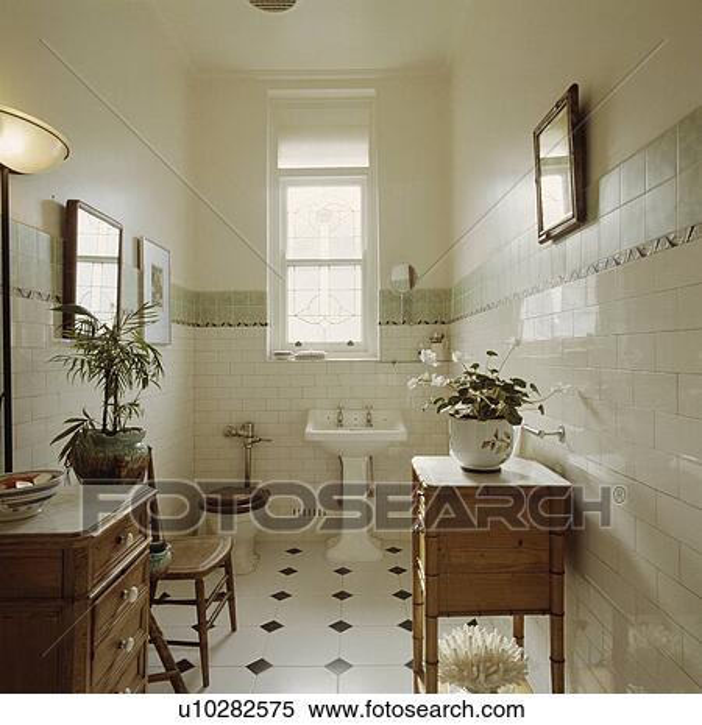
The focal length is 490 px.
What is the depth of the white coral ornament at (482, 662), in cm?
155.7
